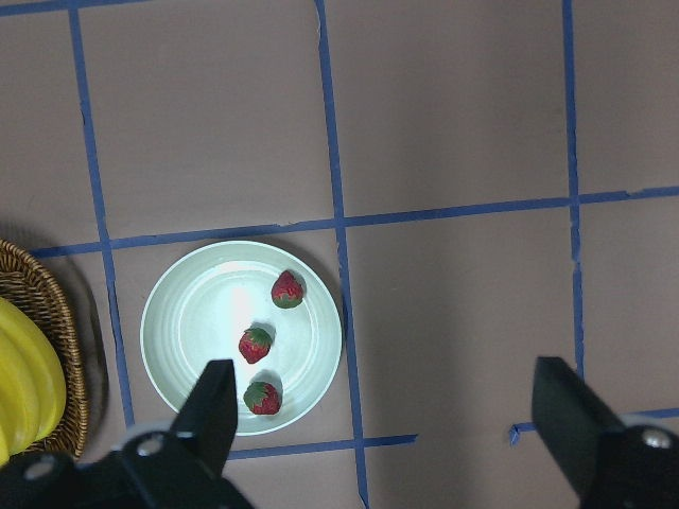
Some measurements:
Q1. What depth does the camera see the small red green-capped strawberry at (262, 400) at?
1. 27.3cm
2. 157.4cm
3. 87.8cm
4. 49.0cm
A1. 4.

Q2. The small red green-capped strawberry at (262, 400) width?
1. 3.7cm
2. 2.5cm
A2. 1.

